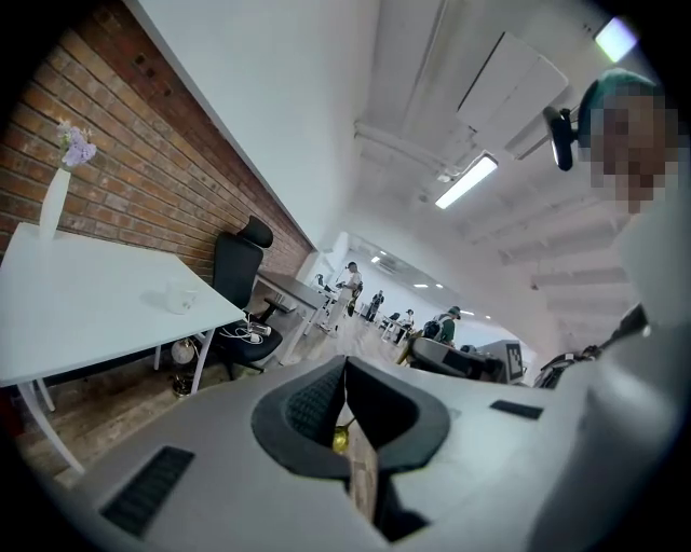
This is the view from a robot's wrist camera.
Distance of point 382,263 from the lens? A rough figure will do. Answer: The camera is 5.0 m from point 382,263.
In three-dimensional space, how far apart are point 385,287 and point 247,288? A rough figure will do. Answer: Just about 4.3 m.
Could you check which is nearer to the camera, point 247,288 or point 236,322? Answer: I'd say point 236,322.
